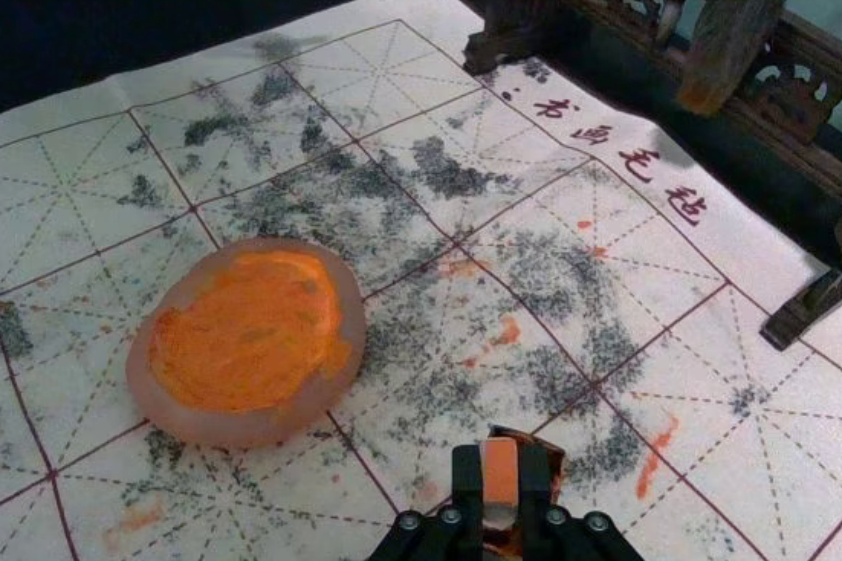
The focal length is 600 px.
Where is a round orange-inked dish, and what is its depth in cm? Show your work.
Pixel: (251, 346)
Opposite edges: (165, 428), (341, 261)
Apparent span = sqrt((341 - 165)^2 + (428 - 261)^2) = 243 px
Actual span ≈ 10.0 cm
Depth = focal length * actual span / apparent span = 600 * 10.0 / 243 = 24.7 cm
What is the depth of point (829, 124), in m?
0.385
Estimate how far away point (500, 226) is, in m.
0.312
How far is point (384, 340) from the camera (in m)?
0.273
